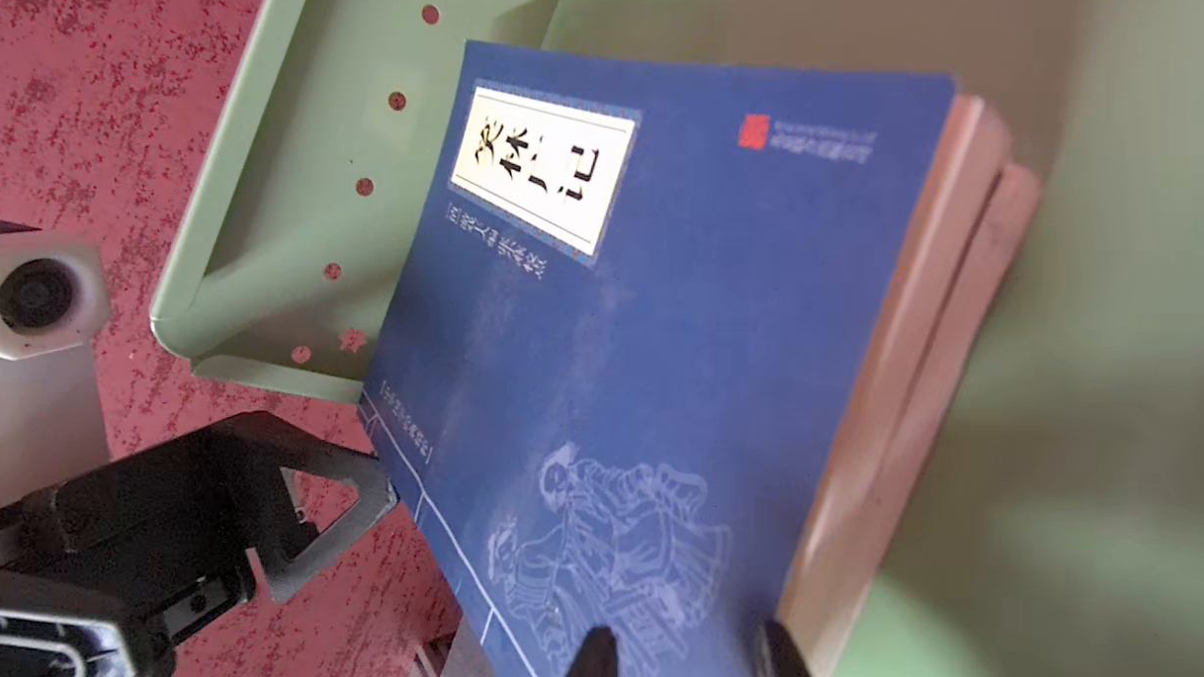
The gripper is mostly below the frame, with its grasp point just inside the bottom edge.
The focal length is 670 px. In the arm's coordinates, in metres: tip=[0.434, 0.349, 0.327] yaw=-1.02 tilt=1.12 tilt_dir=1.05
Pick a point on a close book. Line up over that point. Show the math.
Close book: pixel (708, 258)
Spot straight below the gripper: (708, 671)
Gap right in the image: about 0.006 m
Gap up in the image: about 0.061 m
Image right, in the arm's axes = (cos(yaw), sin(yaw)) = (cos(-1.02), sin(-1.02)) = (0.523, -0.852)
Image up, in the arm's axes = (-sin(yaw), cos(yaw)) = (0.852, 0.523)
Move = gap right * image right + gap up * image up = 0.006 * (0.523, -0.852) + 0.061 * (0.852, 0.523) = (0.055, 0.027) m
New position = tip + move = (0.434, 0.349) + (0.055, 0.027) = (0.489, 0.376) m
Length of the move = sqrt(0.055^2 + 0.027^2) = 0.061 m
Already lined up (within 0.02 m)? 0.061 >= 0.02, so no
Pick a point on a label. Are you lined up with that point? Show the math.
Label: pixel (543, 154)
Spot straight below the gripper: (708, 671)
Gap right in the image: about -0.051 m
Gap up in the image: about 0.112 m
Image right, in the arm's axes = (cos(yaw), sin(yaw)) = (cos(-1.02), sin(-1.02)) = (0.523, -0.852)
Image up, in the arm's axes = (-sin(yaw), cos(yaw)) = (0.852, 0.523)
Move = gap right * image right + gap up * image up = -0.051 * (0.523, -0.852) + 0.112 * (0.852, 0.523) = (0.069, 0.102) m
New position = tip + move = (0.434, 0.349) + (0.069, 0.102) = (0.503, 0.451) m
Length of the move = sqrt(0.069^2 + 0.102^2) = 0.123 m
Lined up (within 0.02 m)? 0.123 >= 0.02, so no
